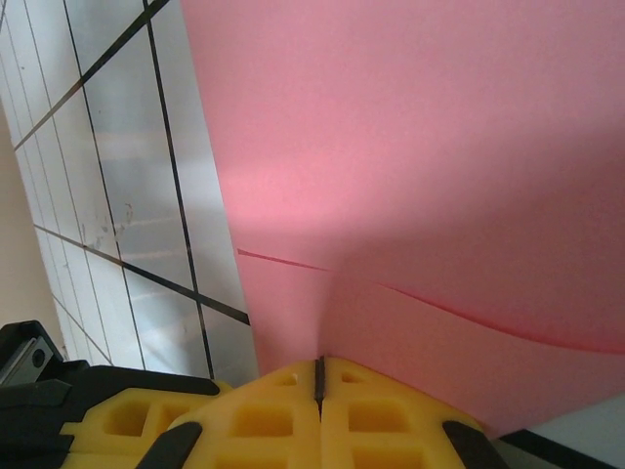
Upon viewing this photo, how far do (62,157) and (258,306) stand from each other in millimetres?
252

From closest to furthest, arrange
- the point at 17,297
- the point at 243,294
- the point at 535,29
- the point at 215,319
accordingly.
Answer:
the point at 535,29 < the point at 243,294 < the point at 215,319 < the point at 17,297

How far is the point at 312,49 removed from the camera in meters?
0.076

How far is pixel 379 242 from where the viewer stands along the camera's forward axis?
0.243 feet

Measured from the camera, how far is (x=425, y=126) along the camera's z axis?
6.1cm

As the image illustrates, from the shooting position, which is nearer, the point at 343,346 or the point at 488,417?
the point at 488,417

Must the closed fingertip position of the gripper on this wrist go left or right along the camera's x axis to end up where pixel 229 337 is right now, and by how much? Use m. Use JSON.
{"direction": "left", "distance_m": 0.031}

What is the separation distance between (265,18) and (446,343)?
0.252 feet

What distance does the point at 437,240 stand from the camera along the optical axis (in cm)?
6.4

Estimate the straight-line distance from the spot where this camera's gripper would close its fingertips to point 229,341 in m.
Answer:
0.053

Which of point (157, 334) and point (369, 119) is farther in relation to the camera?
point (157, 334)

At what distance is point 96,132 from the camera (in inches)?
8.00

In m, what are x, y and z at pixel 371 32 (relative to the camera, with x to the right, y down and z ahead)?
(0.010, -0.035, 0.065)

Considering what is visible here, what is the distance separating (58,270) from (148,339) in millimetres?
306

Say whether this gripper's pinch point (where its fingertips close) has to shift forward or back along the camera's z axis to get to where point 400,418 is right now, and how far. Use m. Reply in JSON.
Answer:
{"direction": "back", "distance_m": 0.024}

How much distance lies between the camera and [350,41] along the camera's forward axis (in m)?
0.069

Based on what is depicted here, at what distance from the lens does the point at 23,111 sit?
14.76 inches

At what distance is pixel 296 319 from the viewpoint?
10.1cm

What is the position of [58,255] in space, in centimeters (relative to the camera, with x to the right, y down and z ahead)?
(-27.6, 1.8, 41.6)

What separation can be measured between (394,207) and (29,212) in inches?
24.71

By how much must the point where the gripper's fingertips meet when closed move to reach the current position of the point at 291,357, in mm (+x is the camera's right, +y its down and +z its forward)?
(-8, -2, 14)

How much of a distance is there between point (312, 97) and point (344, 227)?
27 mm

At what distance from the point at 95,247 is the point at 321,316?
232 mm

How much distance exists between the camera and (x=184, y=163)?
0.131 meters

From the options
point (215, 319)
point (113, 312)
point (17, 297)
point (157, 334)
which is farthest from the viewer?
point (17, 297)

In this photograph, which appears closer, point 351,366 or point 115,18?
point 351,366

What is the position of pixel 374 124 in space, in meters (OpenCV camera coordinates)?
(0.011, -0.020, 0.069)
